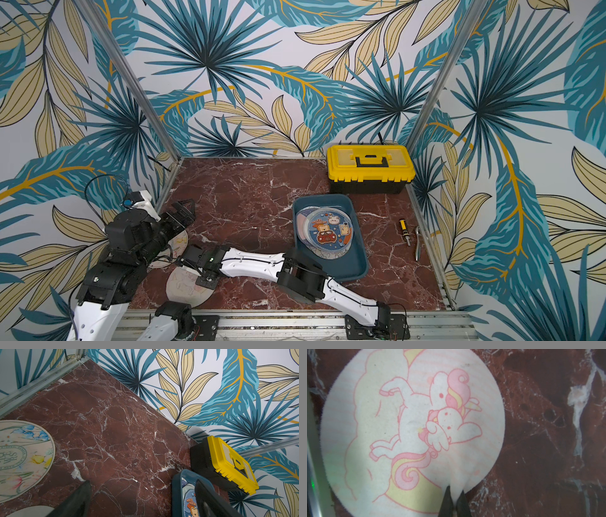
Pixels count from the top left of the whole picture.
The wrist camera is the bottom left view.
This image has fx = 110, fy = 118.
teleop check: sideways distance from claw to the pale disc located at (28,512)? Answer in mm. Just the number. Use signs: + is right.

-246

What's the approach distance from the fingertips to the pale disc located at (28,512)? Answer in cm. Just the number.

6.6

